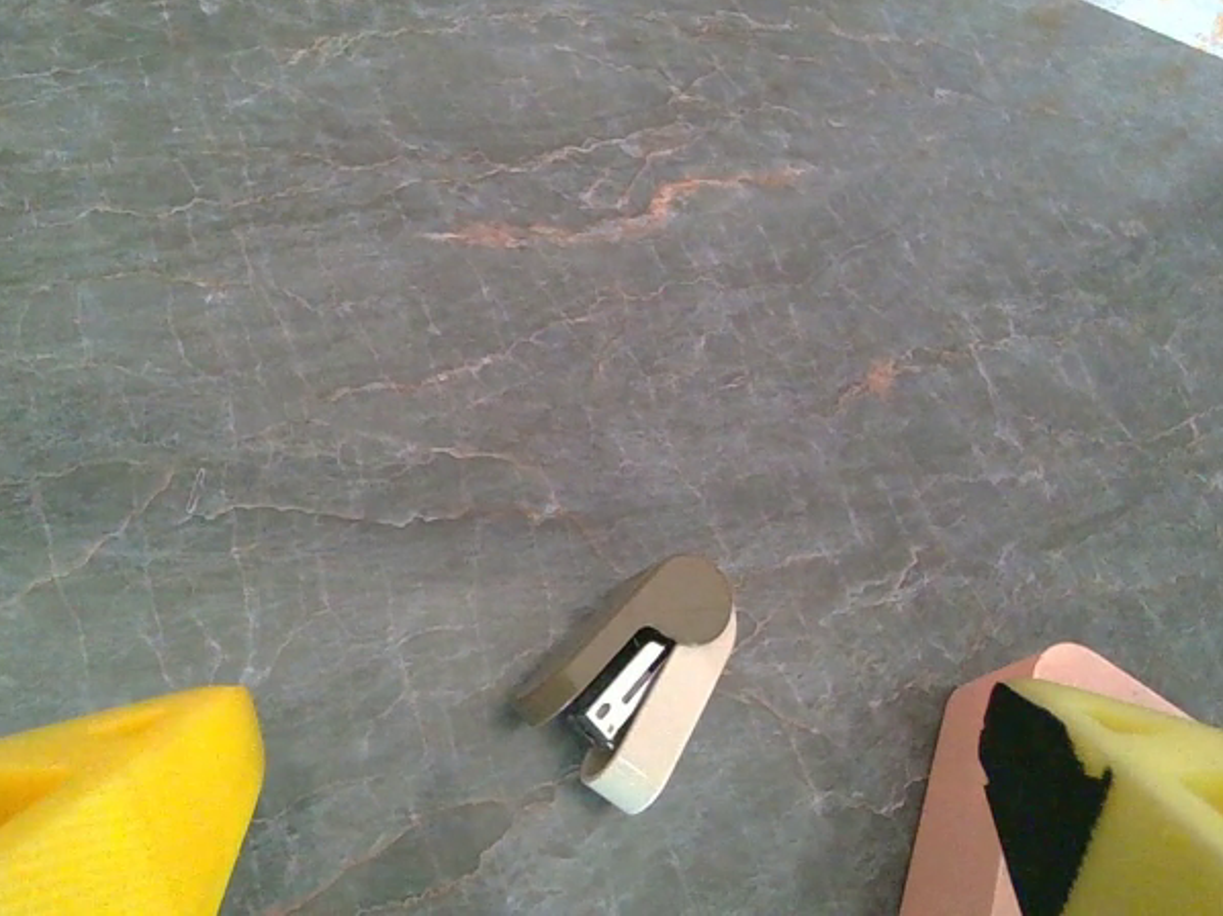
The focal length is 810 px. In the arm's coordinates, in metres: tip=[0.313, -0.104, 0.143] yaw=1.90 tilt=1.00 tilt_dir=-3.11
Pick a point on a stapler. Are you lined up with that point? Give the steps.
Stapler: pixel (637, 679)
Spot straight below the gripper: (406, 787)
Gap right in the picture ≈ 0.055 m
Gap up in the picture ≈ 0.027 m
Picture right, in the arm's axes = (cos(yaw), sin(yaw)) = (cos(1.90), sin(1.90)) = (-0.323, 0.946)
Picture up, in the arm's axes = (-sin(yaw), cos(yaw)) = (-0.946, -0.323)
Move = gap right × picture right + gap up × picture up = 0.055 × (-0.323, 0.946) + 0.027 × (-0.946, -0.323) = (-0.043, 0.043) m
Target = tip + move = (0.313, -0.104) + (-0.043, 0.043) = (0.270, -0.061) m
Length of the move = √((-0.043)² + 0.043²) = 0.061 m
Lined up (within 0.02 m)? 0.061 ≥ 0.02, so no
